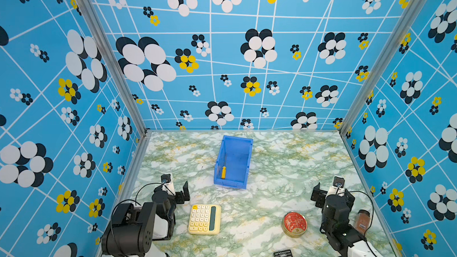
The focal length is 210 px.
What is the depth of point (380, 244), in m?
0.826
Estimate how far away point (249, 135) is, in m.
1.211
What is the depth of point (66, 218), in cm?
71.9
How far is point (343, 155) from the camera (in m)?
1.111
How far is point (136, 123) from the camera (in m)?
1.195
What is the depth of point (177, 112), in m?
1.172
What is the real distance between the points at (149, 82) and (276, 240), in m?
0.927
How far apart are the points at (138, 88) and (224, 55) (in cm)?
46.7
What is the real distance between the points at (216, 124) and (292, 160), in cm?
48.3
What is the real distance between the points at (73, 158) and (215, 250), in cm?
61.9
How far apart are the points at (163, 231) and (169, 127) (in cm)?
72.4
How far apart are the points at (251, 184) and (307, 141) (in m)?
0.434
